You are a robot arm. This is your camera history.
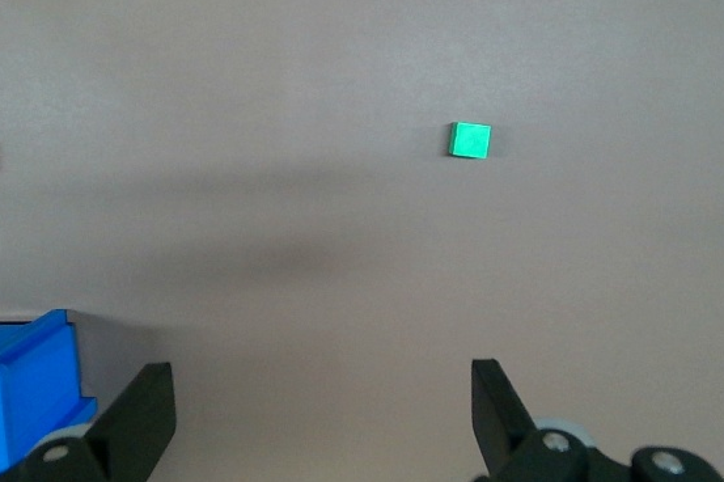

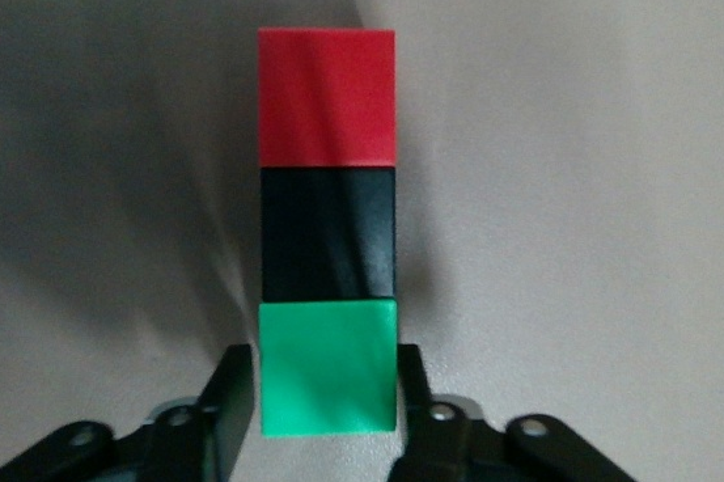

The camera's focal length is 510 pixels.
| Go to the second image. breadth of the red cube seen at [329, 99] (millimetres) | 34 |
